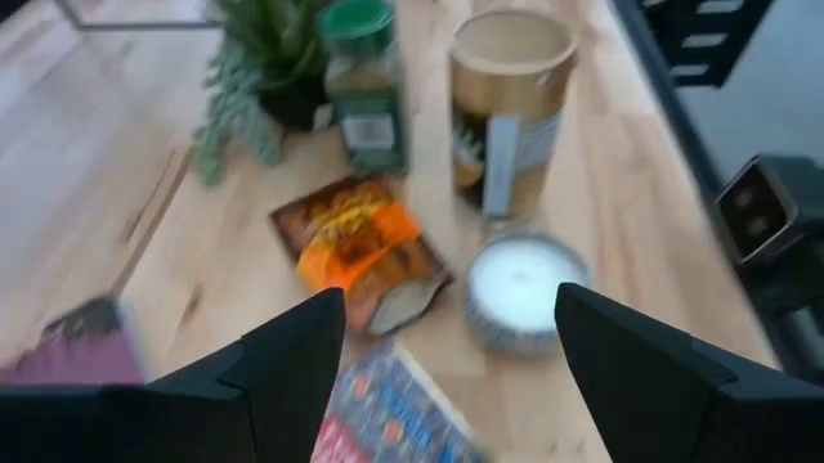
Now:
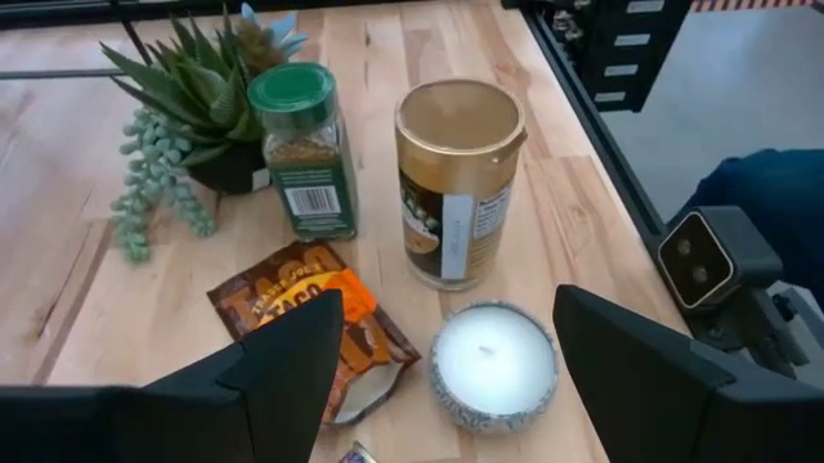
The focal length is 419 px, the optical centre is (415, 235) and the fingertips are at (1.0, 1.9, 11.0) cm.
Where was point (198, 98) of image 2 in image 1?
[272, 26]
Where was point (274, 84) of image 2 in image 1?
[341, 10]
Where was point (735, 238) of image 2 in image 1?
[799, 185]
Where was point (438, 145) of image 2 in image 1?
[487, 65]
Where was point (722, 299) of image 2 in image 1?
[782, 250]
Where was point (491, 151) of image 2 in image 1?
[538, 70]
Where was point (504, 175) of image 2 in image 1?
[551, 104]
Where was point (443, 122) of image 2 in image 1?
[496, 47]
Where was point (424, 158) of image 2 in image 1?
[473, 81]
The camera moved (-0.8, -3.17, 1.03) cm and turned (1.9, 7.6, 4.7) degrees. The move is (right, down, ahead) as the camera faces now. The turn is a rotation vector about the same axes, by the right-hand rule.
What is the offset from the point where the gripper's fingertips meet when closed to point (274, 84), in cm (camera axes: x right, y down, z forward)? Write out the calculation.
In image 1: (341, 10)
Lens distortion: small
Corrected for the turn = (341, 10) rotated by (-1.9, -7.6, -4.7) degrees = (266, 29)
Shift in y = 29 - 84 = -55 px
Pixels from centre = 29 - 235 = -206 px
Depth = (focal length * move down - pixels from centre * move ahead) / shift = (419 * (-3.17) - (-206) * 1.03) / (-55) = (-1328.23 - (-212.18)) / (-55) = -1116.05 / (-55) = 20.3 cm
Right of the camera = (x - centre x) * depth / focal length = (274 - 415) * 20.3 / 419 = -6.8 cm
Down from the camera = (y - centre y) * depth / focal length = (84 - 235) * 20.3 / 419 = -7.3 cm
From the fingertips = (right, down, depth) - fingertips = (-6.8, -7.3, 20.3) - (1.0, 1.9, 11.0) = (-7.8, -9.2, 9.3) cm
Between the fingers? no
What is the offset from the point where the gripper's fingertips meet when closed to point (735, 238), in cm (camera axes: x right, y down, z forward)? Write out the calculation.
In image 1: (799, 185)
Lens distortion: small
Corrected for the turn = (799, 185) rotated by (-1.9, -7.6, -4.7) degrees = (702, 177)
Shift in y = 177 - 238 = -61 px
Pixels from centre = 177 - 235 = -58 px
Depth = (focal length * move down - pixels from centre * move ahead) / shift = (419 * (-3.17) - (-58) * 1.03) / (-61) = (-1328.23 - (-59.74)) / (-61) = -1268.49 / (-61) = 20.8 cm
Right of the camera ~ 16.2 cm
Down from the camera ~ 0.2 cm
From the fingertips = (right, down, depth) - fingertips = (16.2, 0.2, 20.8) - (1.0, 1.9, 11.0) = (15.2, -1.7, 9.8) cm
Between the fingers? no
